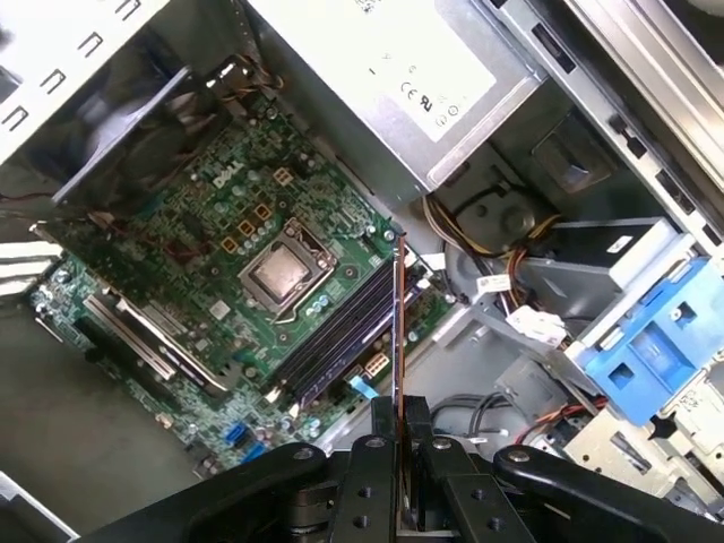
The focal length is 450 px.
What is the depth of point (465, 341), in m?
0.391
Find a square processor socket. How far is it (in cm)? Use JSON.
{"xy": [292, 265], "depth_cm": 35.3}
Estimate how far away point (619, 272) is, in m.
0.227
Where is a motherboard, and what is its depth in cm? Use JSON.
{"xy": [238, 300], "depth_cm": 35.8}
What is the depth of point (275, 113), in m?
0.346
